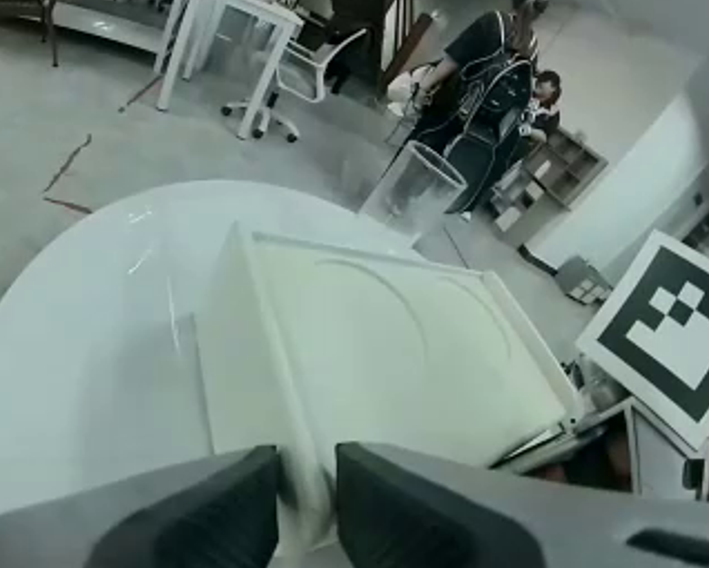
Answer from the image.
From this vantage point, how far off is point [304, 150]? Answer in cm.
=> That's 220.1 centimeters.
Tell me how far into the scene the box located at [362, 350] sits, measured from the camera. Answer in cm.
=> It's roughly 14.2 centimeters from the lens.
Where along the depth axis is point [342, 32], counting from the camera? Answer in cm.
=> Depth: 170.7 centimeters.
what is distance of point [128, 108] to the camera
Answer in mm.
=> Depth: 1431 millimeters.
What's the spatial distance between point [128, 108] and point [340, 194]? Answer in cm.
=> Around 133.0 centimeters.
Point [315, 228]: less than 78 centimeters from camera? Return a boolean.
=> True
